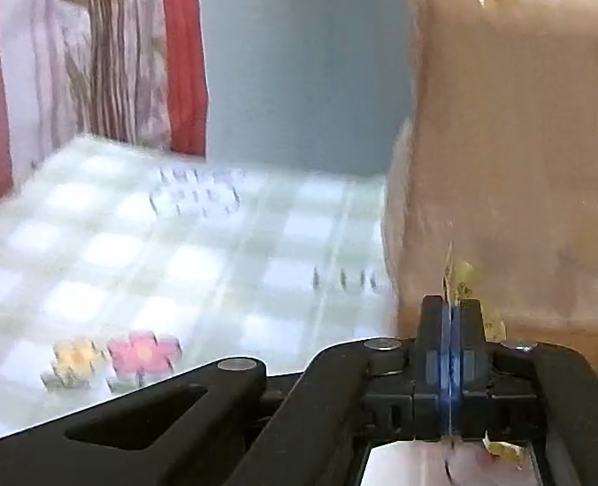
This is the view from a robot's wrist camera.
Prompt: Tell me the distance from the viewpoint to the surface at [147, 411].
a: 9.2cm b: 19.0cm
Response: a

Prompt: From where the camera sits, does the surface at [224, 147] lie nearer than the surface at [283, 281]?
a: No b: Yes
Response: a

Prompt: Quick one: the surface at [323, 180] or the surface at [321, 329], which is farther out from the camera?
a: the surface at [321, 329] b: the surface at [323, 180]
Response: b

Prompt: Need depth of the surface at [497, 33] from the camera.
a: 19.8cm b: 40.0cm
Response: a

